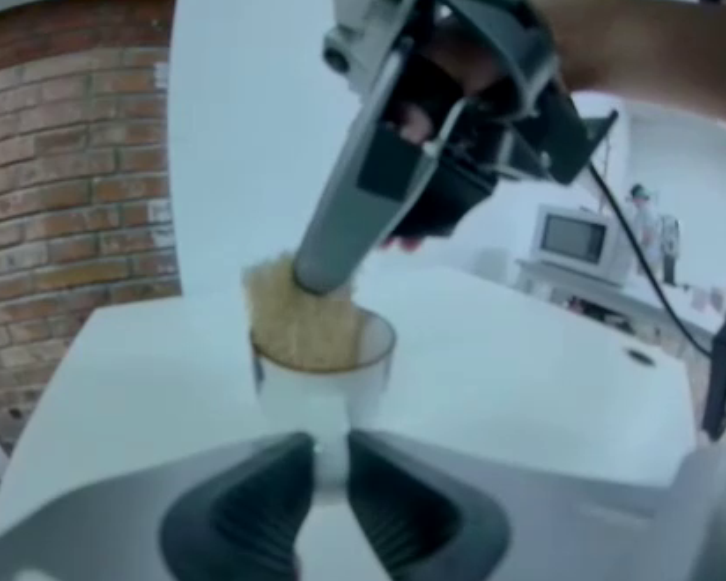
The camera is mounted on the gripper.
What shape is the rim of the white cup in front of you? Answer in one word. Round
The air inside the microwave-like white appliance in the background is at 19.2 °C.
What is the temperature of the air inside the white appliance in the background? The air inside the white appliance is at 19.2 °C.
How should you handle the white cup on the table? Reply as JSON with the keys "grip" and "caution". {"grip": "close your jaws gently around the sides of the cup", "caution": "keep it upright and avoid hitting the tool held above it"}
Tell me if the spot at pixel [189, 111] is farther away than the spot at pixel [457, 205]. yep
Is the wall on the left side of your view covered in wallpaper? No, the wall on the left is made of exposed brick.
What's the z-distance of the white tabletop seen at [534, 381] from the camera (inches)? 10.3 inches or so.
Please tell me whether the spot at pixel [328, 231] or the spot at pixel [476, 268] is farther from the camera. The spot at pixel [476, 268] is farther.
